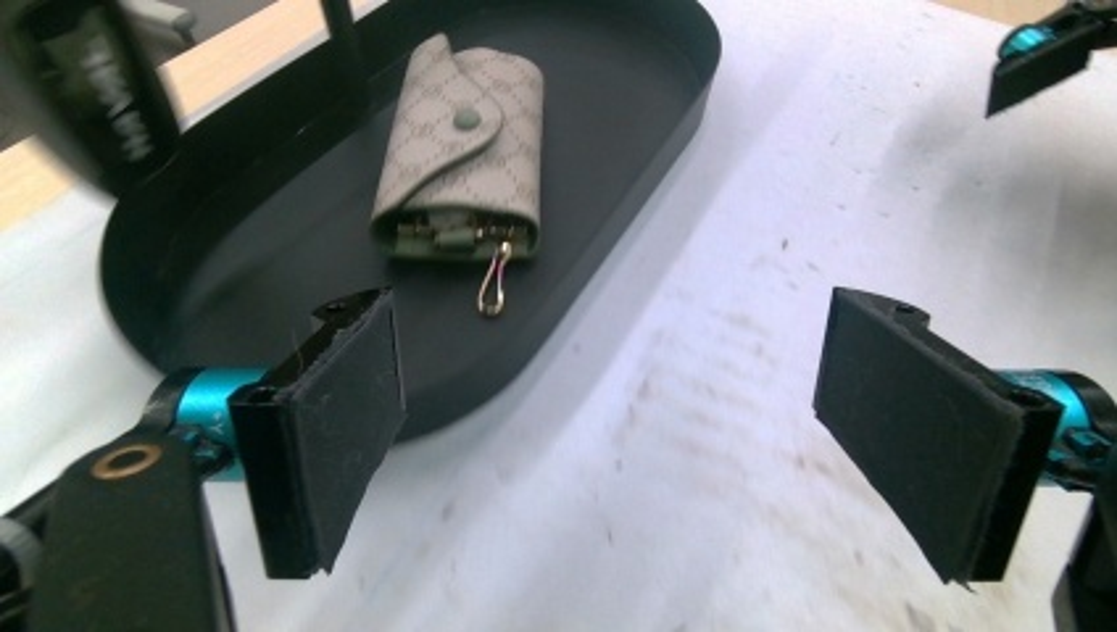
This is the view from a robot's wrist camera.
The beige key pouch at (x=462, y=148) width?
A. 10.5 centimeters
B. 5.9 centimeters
B
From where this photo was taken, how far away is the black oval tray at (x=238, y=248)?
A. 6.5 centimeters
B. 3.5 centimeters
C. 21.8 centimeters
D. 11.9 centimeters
C
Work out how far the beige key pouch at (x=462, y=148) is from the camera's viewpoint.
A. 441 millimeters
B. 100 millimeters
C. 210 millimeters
C
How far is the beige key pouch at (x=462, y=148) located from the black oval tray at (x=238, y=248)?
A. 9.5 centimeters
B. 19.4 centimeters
A
